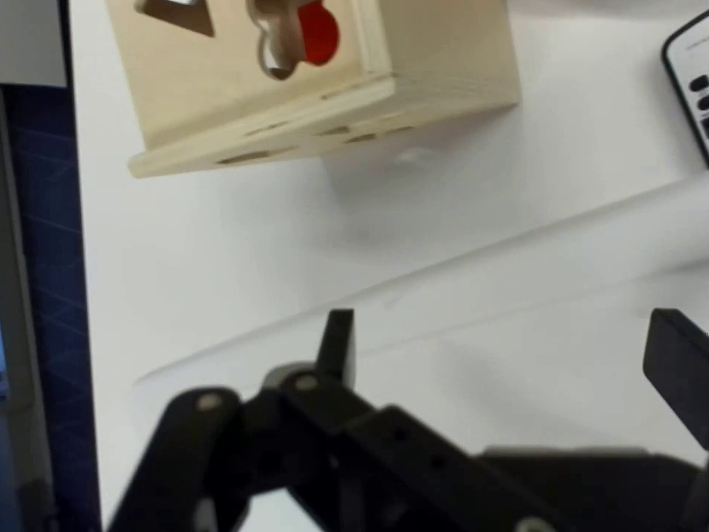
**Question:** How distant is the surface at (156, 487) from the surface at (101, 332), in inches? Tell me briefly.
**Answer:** It comes to 20.4 inches.

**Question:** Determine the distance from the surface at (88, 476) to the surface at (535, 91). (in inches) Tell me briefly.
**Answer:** Somewhere around 97.5 inches.

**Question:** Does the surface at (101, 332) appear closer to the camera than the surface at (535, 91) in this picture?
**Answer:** No

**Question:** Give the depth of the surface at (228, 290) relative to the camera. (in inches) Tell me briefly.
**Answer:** Maybe 17.5 inches.

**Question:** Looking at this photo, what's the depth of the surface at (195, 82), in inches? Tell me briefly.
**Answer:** It's about 8.9 inches away.

